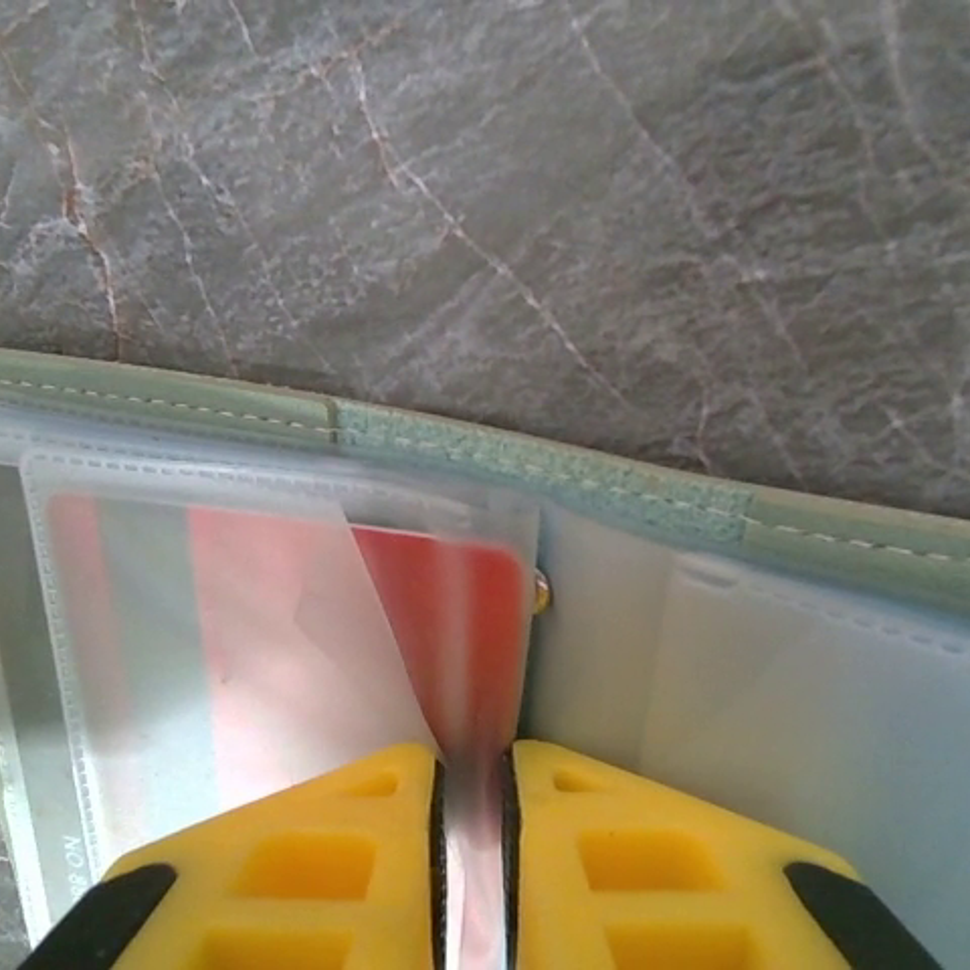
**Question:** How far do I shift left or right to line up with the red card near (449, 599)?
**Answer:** left by 3 mm

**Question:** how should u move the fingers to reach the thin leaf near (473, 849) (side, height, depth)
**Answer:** left by 1 mm / down by 7 mm / back by 4 mm

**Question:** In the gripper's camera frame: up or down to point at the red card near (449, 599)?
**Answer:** up

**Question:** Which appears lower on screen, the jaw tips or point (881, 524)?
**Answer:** the jaw tips

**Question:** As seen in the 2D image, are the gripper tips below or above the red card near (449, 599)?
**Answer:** below

